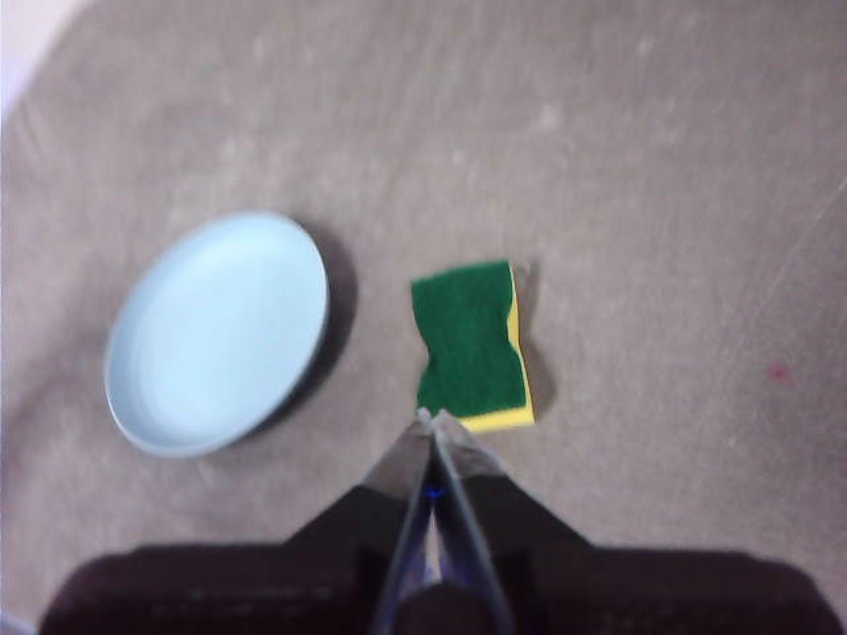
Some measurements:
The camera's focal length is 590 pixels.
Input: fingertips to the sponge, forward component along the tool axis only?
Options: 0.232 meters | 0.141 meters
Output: 0.232 meters
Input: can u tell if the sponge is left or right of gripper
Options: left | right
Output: right
